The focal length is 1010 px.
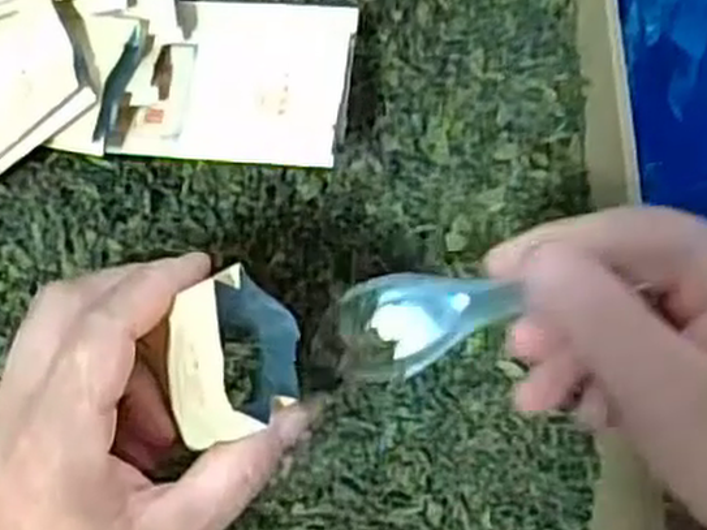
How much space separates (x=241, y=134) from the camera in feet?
1.22

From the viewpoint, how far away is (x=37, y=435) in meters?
0.28

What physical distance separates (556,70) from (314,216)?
0.385 feet

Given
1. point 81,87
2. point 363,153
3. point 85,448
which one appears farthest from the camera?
point 363,153

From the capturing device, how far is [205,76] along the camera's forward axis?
0.38 meters

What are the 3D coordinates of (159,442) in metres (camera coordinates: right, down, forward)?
(-0.067, 0.061, 0.339)

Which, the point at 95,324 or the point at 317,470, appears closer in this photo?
the point at 95,324

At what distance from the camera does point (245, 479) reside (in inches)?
12.40

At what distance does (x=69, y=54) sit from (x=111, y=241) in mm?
71

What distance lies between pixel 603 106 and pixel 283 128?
13.8 centimetres

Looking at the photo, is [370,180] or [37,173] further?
[370,180]

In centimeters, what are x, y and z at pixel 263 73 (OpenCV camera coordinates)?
(-3.4, -7.1, 38.1)

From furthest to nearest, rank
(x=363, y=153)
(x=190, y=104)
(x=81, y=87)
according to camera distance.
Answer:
1. (x=363, y=153)
2. (x=190, y=104)
3. (x=81, y=87)

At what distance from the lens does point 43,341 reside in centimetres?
30.1

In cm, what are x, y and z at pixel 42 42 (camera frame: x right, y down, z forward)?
(-11.2, -8.0, 35.6)

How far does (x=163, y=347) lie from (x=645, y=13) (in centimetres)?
25.8

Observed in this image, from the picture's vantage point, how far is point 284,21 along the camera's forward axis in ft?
1.28

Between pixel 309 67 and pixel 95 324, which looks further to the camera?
pixel 309 67

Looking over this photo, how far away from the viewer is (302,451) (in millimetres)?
440

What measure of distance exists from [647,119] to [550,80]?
47mm

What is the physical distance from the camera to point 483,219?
0.43 metres

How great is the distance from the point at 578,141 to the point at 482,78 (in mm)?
48

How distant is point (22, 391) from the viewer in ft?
0.96
